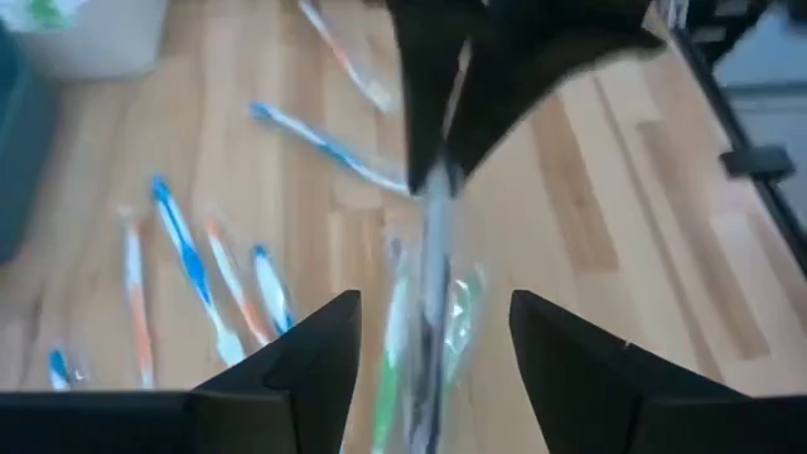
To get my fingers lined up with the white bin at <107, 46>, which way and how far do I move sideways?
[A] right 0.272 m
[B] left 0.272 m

B

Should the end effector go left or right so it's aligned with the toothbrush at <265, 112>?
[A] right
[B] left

B

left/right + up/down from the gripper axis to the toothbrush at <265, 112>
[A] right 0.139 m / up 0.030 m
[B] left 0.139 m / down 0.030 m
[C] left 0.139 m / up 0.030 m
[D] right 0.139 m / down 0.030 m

C

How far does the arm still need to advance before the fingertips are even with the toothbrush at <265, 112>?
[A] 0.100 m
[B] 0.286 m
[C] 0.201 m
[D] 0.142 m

B

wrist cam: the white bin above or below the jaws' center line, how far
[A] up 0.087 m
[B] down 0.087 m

A

